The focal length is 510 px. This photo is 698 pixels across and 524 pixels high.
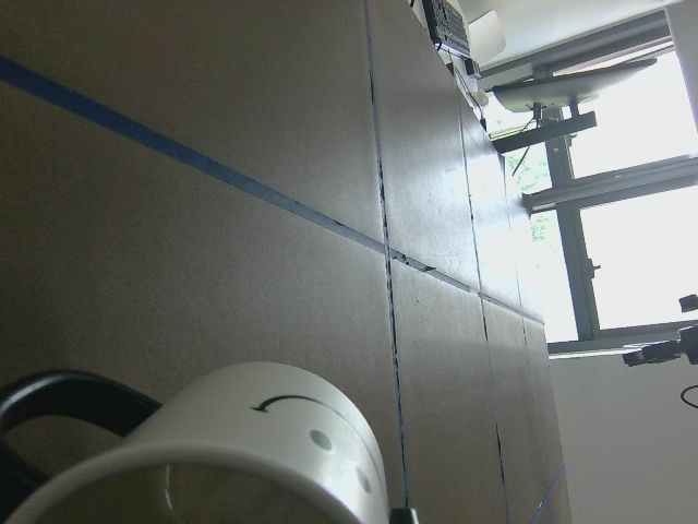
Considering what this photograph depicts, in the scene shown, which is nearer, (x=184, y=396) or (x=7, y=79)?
(x=184, y=396)

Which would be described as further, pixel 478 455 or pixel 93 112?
pixel 478 455

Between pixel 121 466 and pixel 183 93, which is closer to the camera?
pixel 121 466

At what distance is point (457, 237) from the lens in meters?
0.754

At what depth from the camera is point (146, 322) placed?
0.232 meters

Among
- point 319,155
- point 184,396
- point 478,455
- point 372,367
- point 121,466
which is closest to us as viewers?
point 121,466

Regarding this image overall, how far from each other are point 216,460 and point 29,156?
6.35 inches

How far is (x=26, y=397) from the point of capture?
0.414ft

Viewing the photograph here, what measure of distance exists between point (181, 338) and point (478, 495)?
0.535 metres

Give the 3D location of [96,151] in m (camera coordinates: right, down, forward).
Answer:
(-0.111, -0.049, 0.222)

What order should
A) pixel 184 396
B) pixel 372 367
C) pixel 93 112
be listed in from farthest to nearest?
1. pixel 372 367
2. pixel 93 112
3. pixel 184 396

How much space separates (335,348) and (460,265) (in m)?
0.411

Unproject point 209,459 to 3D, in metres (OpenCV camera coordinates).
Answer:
(-0.026, 0.036, 0.093)

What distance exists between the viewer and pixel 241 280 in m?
0.296

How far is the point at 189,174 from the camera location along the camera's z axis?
0.271 m

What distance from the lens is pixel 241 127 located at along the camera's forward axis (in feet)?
1.050

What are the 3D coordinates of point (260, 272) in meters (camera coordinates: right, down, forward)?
(-0.055, 0.005, 0.312)

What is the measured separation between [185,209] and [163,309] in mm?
56

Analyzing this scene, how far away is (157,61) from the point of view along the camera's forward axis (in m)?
0.263

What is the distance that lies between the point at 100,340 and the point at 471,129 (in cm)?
89.8

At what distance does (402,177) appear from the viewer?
0.579 m

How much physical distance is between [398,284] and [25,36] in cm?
37.8

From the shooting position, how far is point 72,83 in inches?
8.53
